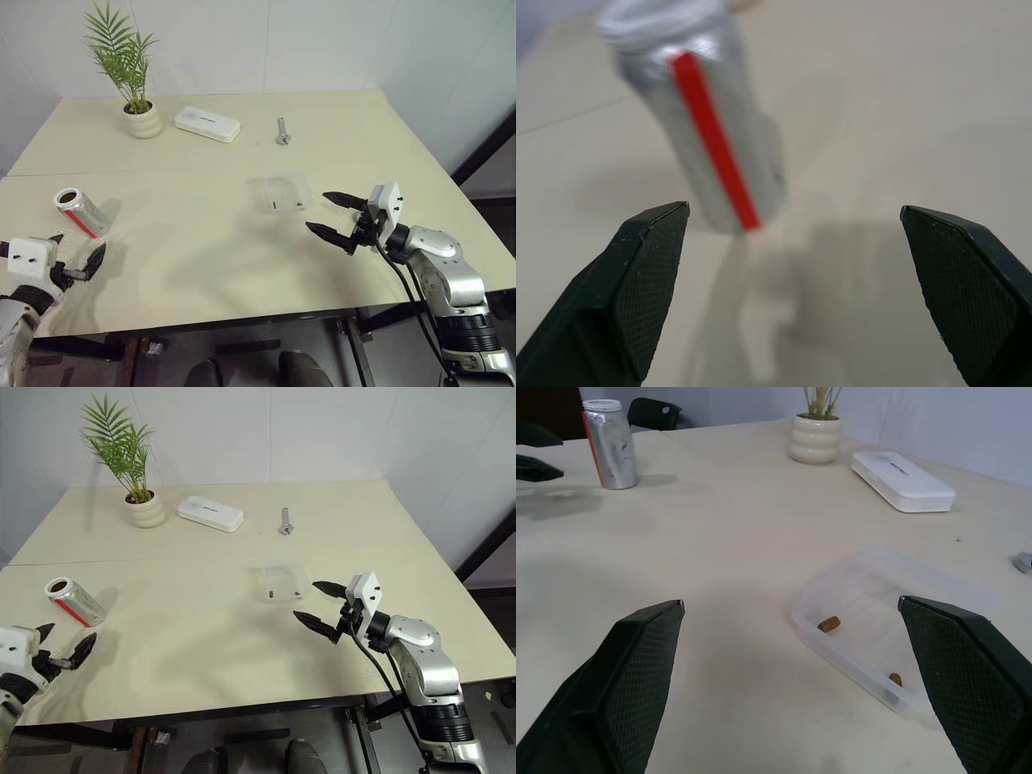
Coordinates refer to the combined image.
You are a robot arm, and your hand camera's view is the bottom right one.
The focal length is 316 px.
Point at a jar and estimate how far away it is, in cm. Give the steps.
Position in the image: (610, 445)
Opposite edges: (591, 449), (632, 437)
Apparent span = √((632 − 591)² + (449 − 437)²) = 43 px
Actual span ≈ 5.4 cm
Distance from the camera = focal length × actual span / apparent span = 316 × 5.4 / 43 = 39.7 cm
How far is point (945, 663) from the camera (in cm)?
7.7
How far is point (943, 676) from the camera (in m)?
0.077
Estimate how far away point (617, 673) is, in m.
0.060
